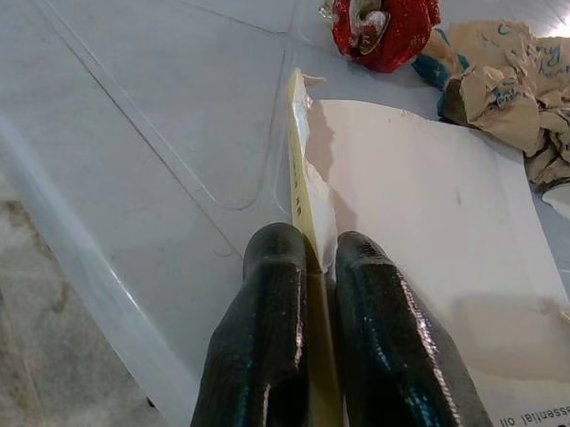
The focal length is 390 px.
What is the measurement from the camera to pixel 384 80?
18.2 centimetres

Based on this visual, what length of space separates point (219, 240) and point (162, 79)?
6.8cm

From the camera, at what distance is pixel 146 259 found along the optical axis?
0.325 feet

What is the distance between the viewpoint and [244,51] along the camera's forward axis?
162 millimetres

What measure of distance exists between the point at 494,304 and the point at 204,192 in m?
0.100

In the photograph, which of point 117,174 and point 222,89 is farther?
point 222,89

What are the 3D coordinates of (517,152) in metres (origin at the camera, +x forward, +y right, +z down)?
(0.178, 0.109, -0.028)

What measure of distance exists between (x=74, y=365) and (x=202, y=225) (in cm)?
77.8

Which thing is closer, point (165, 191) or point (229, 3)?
point (165, 191)

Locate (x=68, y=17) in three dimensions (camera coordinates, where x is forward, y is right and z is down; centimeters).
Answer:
(14.1, -7.9, -7.2)

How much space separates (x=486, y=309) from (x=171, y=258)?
0.099 meters

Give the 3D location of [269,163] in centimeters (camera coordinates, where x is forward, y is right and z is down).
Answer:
(12.9, -0.5, -1.7)

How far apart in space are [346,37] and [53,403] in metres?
0.803

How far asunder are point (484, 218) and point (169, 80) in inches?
5.10

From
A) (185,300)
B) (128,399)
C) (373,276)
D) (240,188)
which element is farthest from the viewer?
(128,399)

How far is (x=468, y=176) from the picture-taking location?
158mm

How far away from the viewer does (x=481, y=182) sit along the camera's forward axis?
16.0cm

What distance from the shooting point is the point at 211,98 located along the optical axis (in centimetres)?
13.9

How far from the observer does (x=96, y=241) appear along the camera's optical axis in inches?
3.87

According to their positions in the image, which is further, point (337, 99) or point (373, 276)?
point (337, 99)

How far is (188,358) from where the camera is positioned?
0.289 ft

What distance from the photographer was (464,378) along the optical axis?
0.062 meters

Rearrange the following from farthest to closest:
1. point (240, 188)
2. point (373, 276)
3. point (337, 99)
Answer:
point (337, 99), point (240, 188), point (373, 276)
